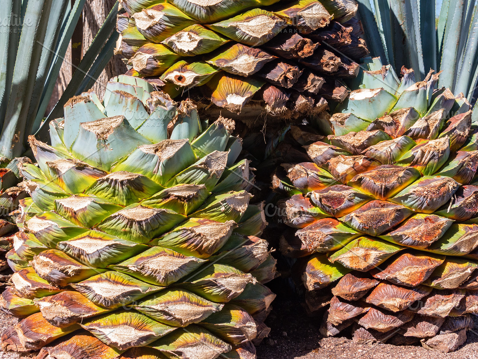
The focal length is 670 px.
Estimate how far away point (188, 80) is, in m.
1.24
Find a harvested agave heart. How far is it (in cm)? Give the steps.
Position in the image: (398, 216)
Edge pixels: (403, 70), (403, 342)
Size in pixels = 342 - 70 = 272 px
Physical size: about 51.1 cm
Depth = focal length * physical size / size in pixels = 670 * 51.1 / 272 = 125.9 cm
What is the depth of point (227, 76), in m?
1.24
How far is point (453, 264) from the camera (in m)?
1.26
